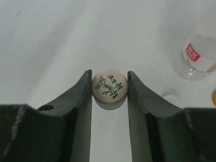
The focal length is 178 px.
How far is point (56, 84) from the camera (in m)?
0.350
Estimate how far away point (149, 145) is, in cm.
6.5
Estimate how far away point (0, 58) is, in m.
0.386
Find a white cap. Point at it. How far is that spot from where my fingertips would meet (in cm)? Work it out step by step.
Where the fingertips would meet: pixel (110, 75), depth ≈ 14.9 cm
White cap: pixel (109, 89), depth ≈ 12.9 cm
Forward = object depth - fingertip depth = 12.9 - 14.9 = -2.0 cm
Right of the fingertips ≈ -0.1 cm
Down from the fingertips ≈ 0.7 cm
Straight-line distance = √(forward² + right² + down²) = √((-2.0)² + (-0.1)² + 0.7²) = 2.1 cm
